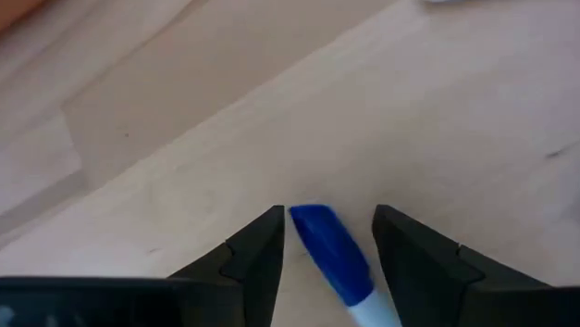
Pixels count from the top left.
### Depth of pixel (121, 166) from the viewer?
132 millimetres

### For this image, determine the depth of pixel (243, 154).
120 millimetres

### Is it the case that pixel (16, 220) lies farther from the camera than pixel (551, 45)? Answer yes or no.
yes

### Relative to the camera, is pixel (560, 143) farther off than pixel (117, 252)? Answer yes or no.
no

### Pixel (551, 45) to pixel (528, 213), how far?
57 millimetres

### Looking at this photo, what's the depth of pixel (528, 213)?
98 millimetres

